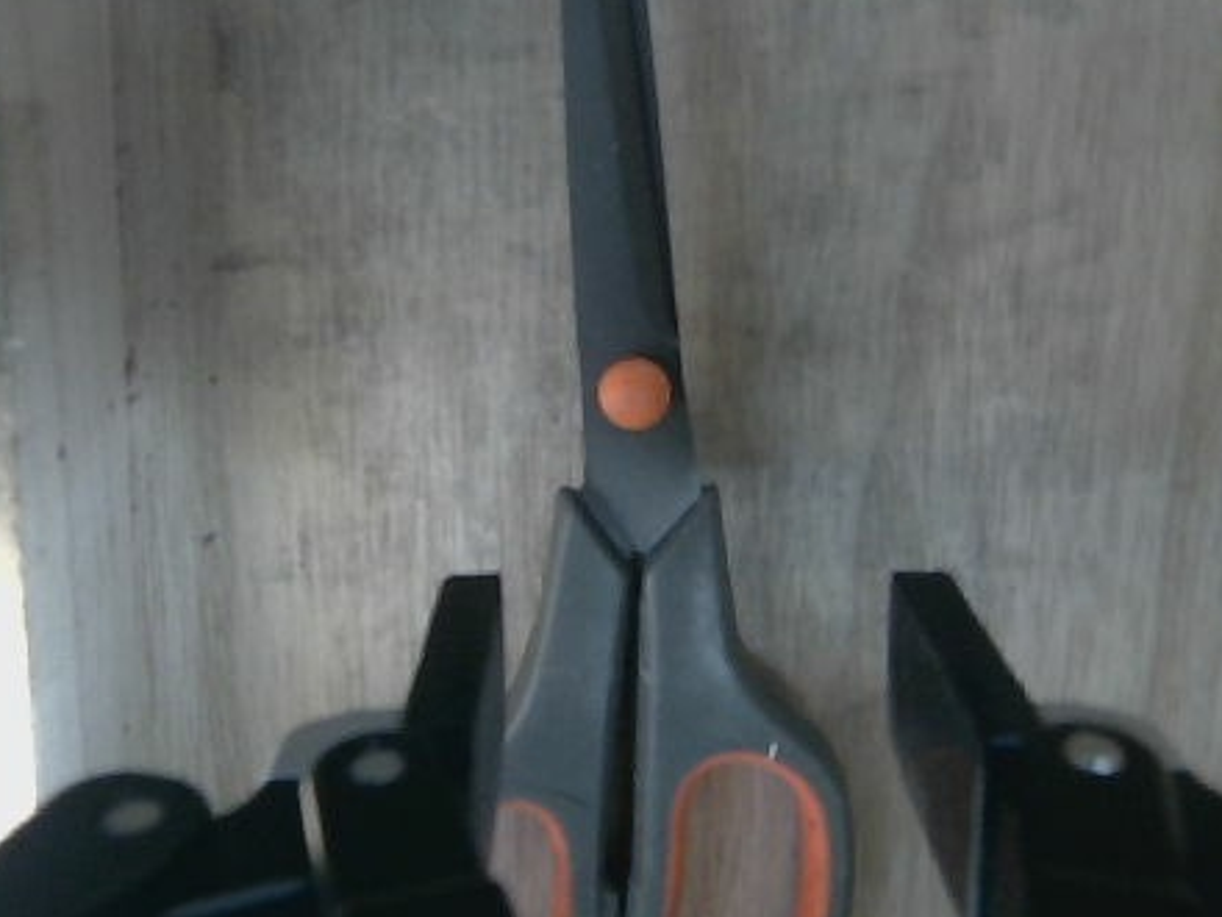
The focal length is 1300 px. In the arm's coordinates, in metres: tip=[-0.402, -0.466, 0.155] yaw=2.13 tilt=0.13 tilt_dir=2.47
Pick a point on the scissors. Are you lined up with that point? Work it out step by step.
Scissors: at (645, 696)
Where the gripper would land: (675, 568)
Offset right in the picture ≈ -0.004 m
Offset up in the picture ≈ -0.018 m
Picture right, in the arm's axes = (cos(yaw), sin(yaw)) = (cos(2.13), sin(2.13)) = (-0.531, 0.848)
Picture up, in the arm's axes = (-sin(yaw), cos(yaw)) = (-0.848, -0.531)
Move = offset right × picture right + offset up × picture up = -0.004 × (-0.531, 0.848) + (-0.018) × (-0.848, -0.531) = (0.017, 0.006) m
Target = tip + move = (-0.402, -0.466) + (0.017, 0.006) = (-0.385, -0.460) m
Distance to move = √(0.017² + 0.006²) = 0.018 m
Lined up (within 0.02 m)? 0.018 < 0.02, so yes
